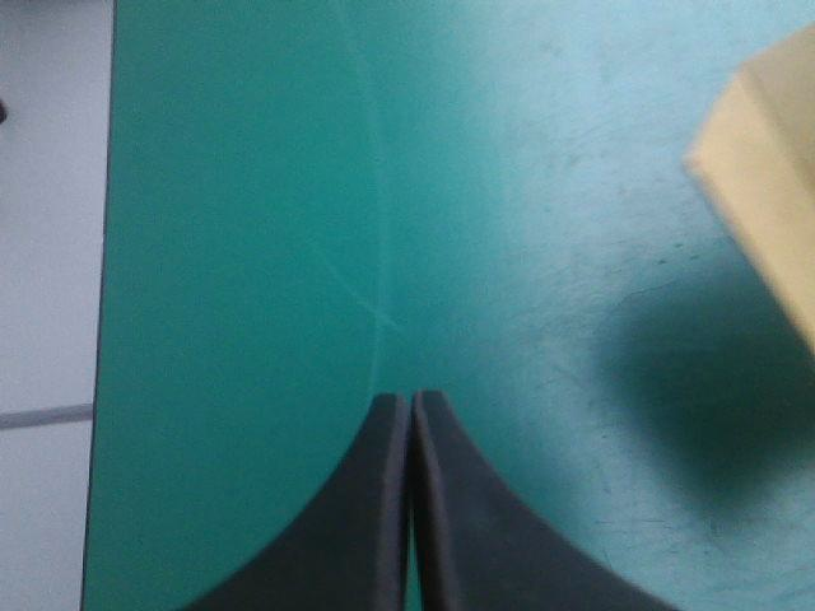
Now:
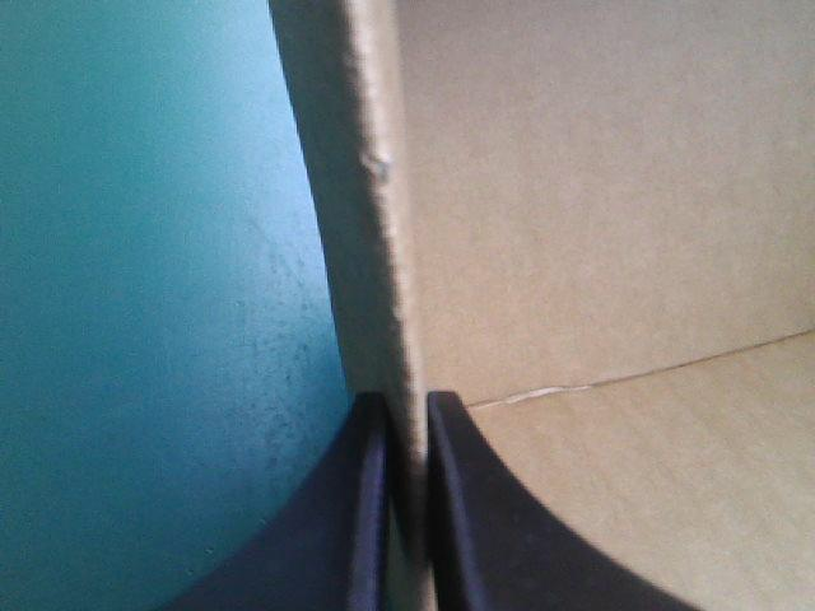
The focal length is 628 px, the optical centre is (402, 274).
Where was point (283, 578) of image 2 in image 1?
on the gripper
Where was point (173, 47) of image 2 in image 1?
out of view
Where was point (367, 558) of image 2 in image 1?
on the gripper
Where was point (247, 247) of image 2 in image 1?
[708, 22]
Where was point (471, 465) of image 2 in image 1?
on the gripper
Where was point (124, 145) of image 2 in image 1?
out of view
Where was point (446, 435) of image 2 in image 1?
on the gripper
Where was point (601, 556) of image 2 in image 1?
on the gripper
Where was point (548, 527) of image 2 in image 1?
on the gripper
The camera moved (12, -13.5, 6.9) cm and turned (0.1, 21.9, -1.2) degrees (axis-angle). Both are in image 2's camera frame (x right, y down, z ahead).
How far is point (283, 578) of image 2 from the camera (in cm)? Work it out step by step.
Match in image 1: it moves with the camera, so can't triangulate
Estimated depth ≈ 6.4 cm
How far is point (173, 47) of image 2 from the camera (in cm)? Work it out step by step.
Match in image 1: out of view, so can't triangulate
Estimated depth ≈ 38.6 cm
